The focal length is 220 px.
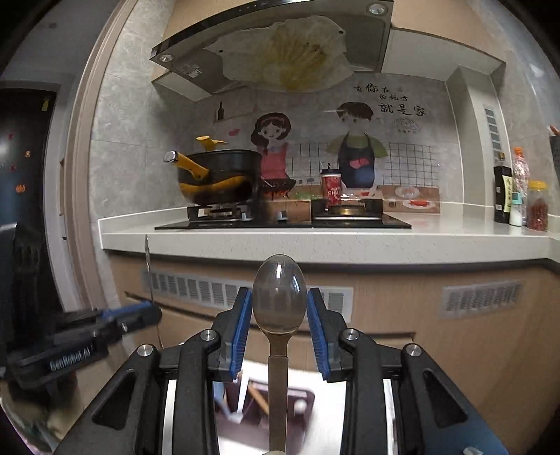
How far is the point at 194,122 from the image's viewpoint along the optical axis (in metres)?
1.039

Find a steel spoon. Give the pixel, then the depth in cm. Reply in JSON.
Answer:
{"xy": [279, 301], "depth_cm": 11.3}

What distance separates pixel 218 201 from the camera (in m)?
0.670

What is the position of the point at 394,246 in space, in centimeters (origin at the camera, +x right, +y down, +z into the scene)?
(19.6, 1.5, 32.7)

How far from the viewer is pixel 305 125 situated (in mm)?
885

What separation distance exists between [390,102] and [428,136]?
0.237 meters

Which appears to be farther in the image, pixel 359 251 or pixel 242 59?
pixel 242 59

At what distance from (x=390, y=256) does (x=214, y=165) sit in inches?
20.77

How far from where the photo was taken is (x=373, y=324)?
38.3 centimetres

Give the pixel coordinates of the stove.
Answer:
[280, 219]

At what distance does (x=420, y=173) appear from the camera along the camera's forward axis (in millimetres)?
772

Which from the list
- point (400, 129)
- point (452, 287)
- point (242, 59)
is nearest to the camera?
point (452, 287)

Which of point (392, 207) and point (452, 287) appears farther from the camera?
point (392, 207)

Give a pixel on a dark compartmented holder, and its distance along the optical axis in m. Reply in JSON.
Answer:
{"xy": [301, 396], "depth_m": 0.268}

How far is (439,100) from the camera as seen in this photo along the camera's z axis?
0.656m

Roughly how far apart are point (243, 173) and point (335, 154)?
457 mm

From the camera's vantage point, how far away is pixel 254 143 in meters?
0.966

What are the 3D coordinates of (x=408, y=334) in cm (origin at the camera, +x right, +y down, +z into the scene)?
(28.3, 21.0, 37.0)

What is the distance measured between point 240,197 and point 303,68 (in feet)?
1.925

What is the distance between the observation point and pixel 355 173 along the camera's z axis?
2.837 feet

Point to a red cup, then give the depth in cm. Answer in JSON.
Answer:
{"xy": [331, 191], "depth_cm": 83.2}
